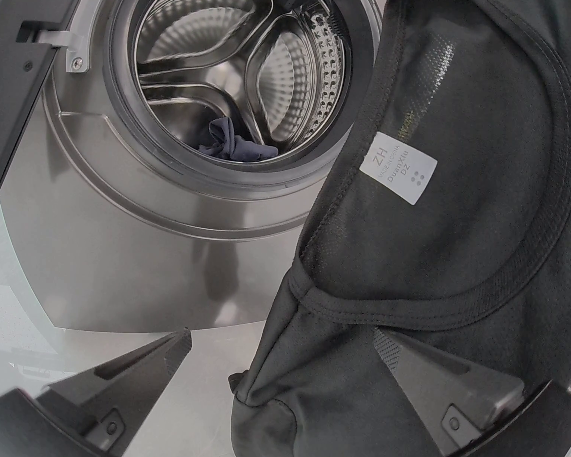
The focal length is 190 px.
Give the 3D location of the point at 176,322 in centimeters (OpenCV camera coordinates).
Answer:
(-19.2, 16.6, 29.1)

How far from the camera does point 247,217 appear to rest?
25.7 cm

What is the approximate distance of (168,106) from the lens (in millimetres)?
346

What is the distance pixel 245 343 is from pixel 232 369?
6.1 cm

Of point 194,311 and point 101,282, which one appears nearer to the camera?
point 101,282

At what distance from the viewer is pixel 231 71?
351 millimetres

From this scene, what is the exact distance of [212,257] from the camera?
25.6 centimetres

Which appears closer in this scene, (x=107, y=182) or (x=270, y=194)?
(x=107, y=182)

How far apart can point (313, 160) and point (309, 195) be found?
0.179 feet

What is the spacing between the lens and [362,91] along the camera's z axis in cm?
22.9

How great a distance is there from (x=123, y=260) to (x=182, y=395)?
0.763ft

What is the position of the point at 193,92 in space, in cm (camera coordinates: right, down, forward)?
(-19.9, -30.1, 34.8)

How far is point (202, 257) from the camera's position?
0.248 m

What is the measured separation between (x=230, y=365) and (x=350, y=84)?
1.713 ft

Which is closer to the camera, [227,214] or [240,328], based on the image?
[227,214]

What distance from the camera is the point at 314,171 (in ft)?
0.827

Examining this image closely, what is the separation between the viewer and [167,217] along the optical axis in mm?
205
